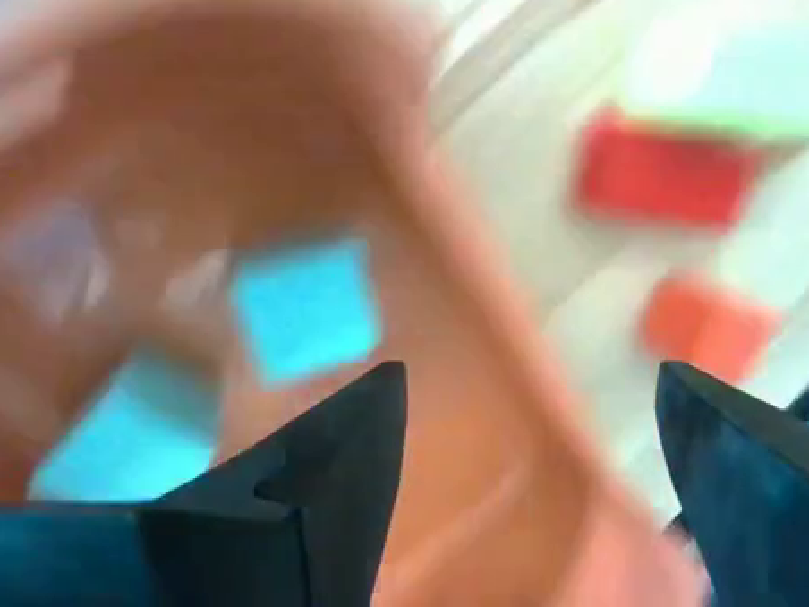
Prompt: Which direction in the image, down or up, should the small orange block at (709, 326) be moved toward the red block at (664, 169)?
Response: Up

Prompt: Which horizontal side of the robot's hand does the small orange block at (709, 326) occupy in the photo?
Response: Right

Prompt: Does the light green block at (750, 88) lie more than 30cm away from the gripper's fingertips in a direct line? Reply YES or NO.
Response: NO

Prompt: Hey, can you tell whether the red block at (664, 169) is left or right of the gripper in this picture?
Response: Right

